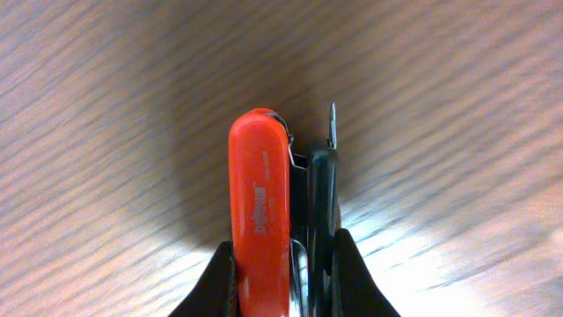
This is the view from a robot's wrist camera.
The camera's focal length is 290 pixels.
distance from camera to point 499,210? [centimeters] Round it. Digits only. 9
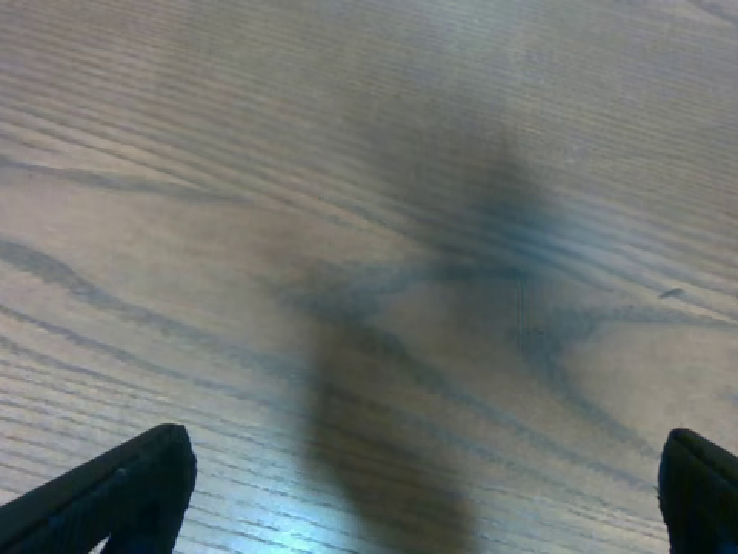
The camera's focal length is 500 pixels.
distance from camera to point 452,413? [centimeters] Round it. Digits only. 22
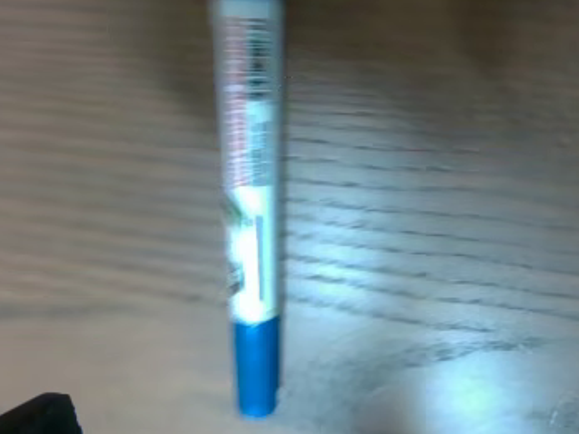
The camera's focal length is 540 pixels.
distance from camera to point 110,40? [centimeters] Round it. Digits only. 16
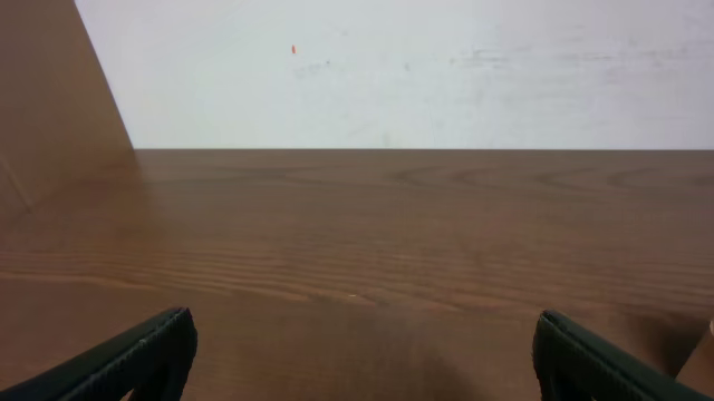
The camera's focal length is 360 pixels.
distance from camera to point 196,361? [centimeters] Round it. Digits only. 28
